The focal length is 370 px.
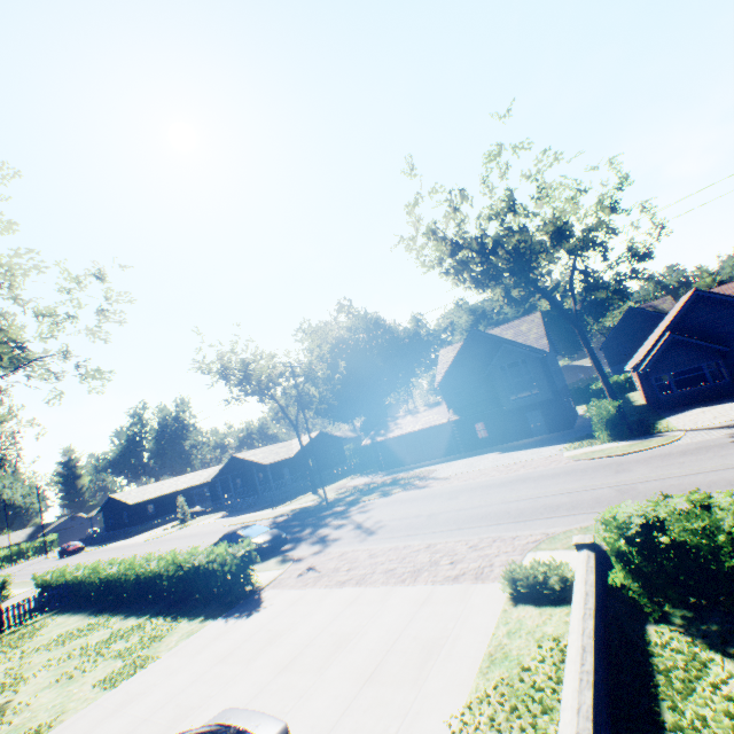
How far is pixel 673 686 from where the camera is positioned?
17.4ft

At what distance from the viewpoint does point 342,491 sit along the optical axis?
35062 millimetres

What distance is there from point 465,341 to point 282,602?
28.3 meters

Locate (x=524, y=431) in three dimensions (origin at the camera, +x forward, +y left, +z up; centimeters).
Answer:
(3334, -1433, -589)

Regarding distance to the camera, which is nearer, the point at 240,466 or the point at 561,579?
the point at 561,579

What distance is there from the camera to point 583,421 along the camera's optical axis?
33656 millimetres

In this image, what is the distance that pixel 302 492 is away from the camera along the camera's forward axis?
40.4 metres

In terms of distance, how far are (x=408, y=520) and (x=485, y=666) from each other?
11.5 metres

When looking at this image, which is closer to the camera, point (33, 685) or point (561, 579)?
point (561, 579)

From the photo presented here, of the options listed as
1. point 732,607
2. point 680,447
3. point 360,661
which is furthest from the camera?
point 680,447

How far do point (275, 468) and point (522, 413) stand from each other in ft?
108

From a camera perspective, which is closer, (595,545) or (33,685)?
(595,545)

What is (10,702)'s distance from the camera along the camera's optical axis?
1125cm

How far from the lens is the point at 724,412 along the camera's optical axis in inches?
829

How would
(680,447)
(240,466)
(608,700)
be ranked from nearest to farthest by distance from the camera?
(608,700) < (680,447) < (240,466)

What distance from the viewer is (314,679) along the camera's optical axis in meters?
7.93

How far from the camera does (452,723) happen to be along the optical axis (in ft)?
19.1

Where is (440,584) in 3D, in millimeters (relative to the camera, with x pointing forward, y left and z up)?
(10555, -2127, -6250)

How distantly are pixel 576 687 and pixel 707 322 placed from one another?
105 ft

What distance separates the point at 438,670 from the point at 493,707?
1399 mm

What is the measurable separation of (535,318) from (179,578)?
1393 inches

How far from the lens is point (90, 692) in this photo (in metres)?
10.4

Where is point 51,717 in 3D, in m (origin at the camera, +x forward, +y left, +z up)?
(9.67, 8.33, -9.23)
